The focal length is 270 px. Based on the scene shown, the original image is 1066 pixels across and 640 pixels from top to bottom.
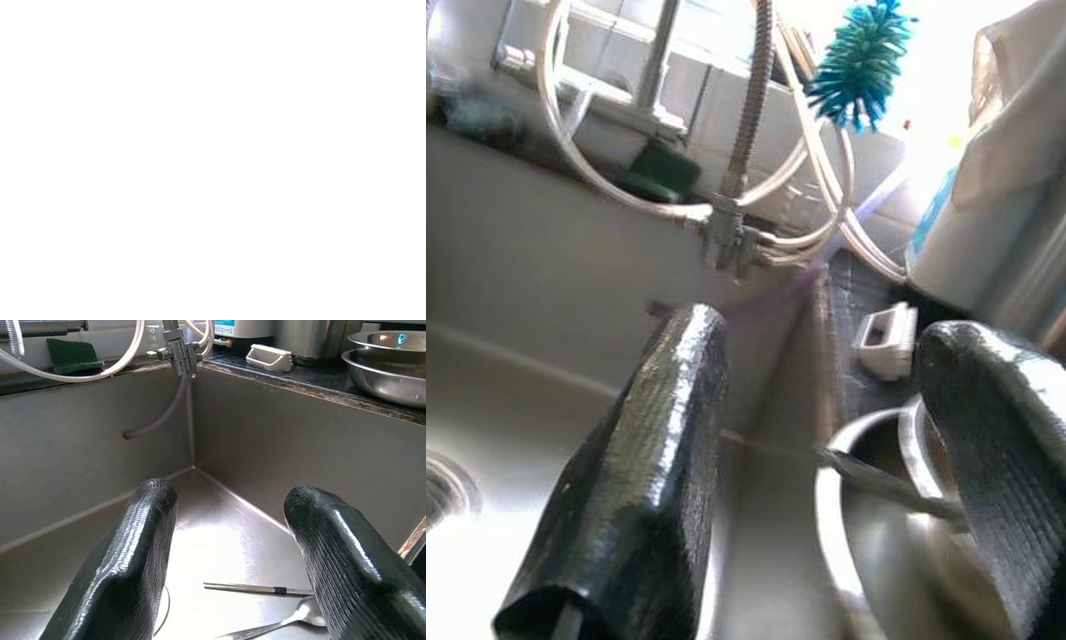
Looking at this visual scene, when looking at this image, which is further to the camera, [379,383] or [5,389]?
[5,389]

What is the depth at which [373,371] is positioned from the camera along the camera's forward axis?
26.0cm

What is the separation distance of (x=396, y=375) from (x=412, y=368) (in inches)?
1.30

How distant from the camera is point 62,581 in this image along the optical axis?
382 millimetres

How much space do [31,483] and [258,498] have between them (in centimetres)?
36.5

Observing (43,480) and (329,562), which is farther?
(43,480)

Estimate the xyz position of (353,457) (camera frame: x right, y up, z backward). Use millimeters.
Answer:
(165, 26, -316)

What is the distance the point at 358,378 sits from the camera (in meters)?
0.28

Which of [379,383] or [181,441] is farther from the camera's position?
[181,441]

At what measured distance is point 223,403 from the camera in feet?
1.48

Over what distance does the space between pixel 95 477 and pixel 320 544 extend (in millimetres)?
460

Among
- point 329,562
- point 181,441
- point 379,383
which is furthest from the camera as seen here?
point 181,441

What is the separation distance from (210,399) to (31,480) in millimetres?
312

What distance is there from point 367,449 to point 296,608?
0.22 meters

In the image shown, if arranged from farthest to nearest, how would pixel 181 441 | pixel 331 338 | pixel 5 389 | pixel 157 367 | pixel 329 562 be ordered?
1. pixel 181 441
2. pixel 157 367
3. pixel 331 338
4. pixel 5 389
5. pixel 329 562

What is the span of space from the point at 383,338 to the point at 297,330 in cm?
12.2

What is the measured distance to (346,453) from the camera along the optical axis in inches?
12.60

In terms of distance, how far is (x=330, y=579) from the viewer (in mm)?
70

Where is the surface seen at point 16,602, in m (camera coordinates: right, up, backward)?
(-0.267, -0.165, -0.357)

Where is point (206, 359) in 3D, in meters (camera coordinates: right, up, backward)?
(-0.015, 0.205, -0.456)

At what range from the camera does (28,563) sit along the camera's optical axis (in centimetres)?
40.3

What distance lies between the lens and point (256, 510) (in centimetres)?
49.2

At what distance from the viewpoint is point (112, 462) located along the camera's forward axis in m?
0.47
